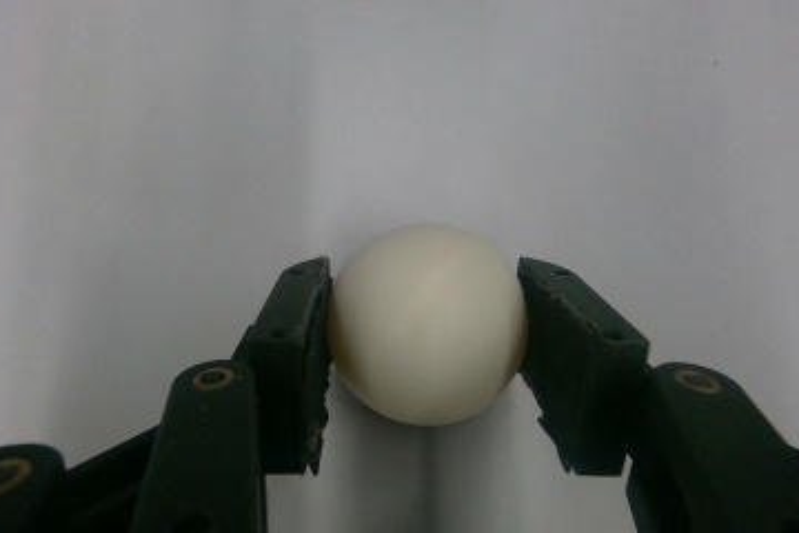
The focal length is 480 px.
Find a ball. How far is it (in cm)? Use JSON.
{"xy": [427, 323], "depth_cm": 7.3}
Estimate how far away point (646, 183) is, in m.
0.12
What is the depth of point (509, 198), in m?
0.12
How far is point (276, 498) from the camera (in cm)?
11.1
